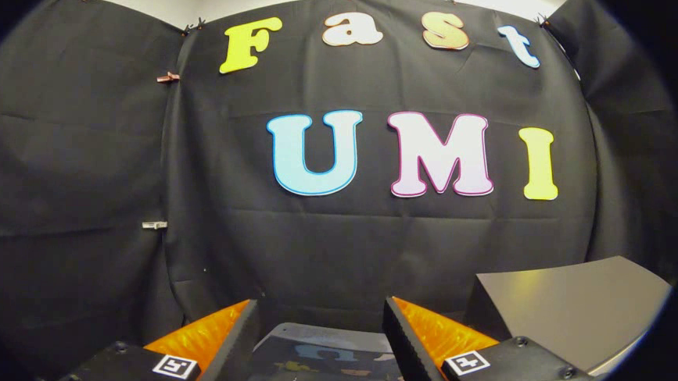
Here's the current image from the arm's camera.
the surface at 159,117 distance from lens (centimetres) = 85
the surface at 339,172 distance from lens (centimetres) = 82
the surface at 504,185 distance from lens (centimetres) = 74
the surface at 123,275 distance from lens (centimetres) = 65
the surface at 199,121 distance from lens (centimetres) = 89
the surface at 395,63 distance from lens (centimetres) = 81
